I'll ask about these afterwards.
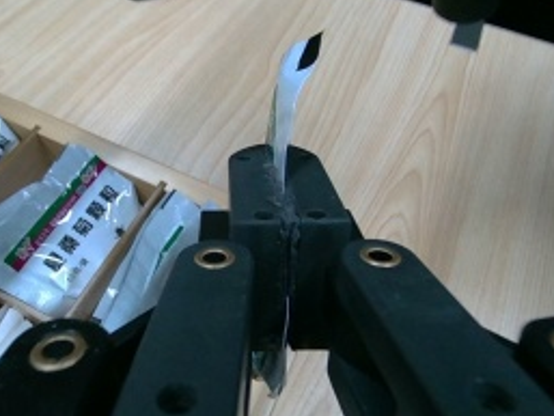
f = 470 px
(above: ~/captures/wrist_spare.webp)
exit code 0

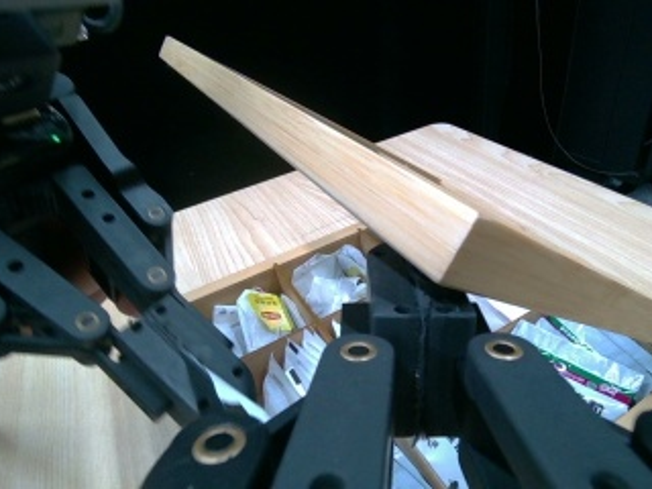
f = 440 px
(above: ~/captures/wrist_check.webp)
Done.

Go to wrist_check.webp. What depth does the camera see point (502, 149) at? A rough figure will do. 57 cm.
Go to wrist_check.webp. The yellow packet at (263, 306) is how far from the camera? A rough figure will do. 30 cm.
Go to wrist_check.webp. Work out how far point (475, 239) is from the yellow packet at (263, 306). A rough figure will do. 24 cm.
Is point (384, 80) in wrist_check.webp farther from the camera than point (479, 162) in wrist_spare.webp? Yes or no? Yes.
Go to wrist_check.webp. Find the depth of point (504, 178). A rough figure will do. 51 cm.
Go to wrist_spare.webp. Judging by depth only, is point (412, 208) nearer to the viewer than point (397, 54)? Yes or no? Yes.
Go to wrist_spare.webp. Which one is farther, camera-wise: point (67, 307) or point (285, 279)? Point (67, 307).
